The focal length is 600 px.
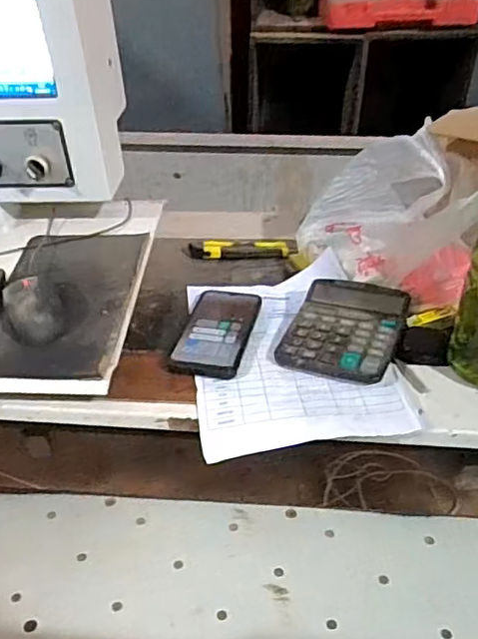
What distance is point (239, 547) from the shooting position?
587 mm

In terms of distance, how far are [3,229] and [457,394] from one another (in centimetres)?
58.1

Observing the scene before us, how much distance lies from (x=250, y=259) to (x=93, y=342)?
11.88 inches

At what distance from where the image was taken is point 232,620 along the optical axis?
1.722 feet

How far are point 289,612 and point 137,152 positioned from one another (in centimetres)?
103.1

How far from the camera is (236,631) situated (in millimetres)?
516

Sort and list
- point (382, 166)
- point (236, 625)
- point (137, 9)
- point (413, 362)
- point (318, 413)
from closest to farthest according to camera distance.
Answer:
point (236, 625), point (318, 413), point (413, 362), point (382, 166), point (137, 9)

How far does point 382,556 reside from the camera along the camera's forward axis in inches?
22.43

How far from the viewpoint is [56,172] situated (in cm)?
72.8

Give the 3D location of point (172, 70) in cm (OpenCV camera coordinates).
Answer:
(-16.2, -59.6, 151.3)

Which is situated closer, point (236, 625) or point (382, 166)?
point (236, 625)

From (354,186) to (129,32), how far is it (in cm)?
99.2

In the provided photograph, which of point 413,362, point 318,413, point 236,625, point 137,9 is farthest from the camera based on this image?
point 137,9

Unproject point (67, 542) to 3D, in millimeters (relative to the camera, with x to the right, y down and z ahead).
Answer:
(-178, 231, 602)

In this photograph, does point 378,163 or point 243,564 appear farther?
point 378,163

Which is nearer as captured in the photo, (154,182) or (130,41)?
(154,182)

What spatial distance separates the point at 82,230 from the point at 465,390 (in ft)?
1.641

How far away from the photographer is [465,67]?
5.025 ft

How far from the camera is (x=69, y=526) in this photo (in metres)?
0.618

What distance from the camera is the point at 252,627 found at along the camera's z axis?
51.8cm

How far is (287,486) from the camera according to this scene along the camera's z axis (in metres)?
1.696

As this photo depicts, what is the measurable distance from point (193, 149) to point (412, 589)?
1006 mm

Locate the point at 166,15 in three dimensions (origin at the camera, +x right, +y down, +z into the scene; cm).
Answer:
(-17.1, -70.1, 146.9)
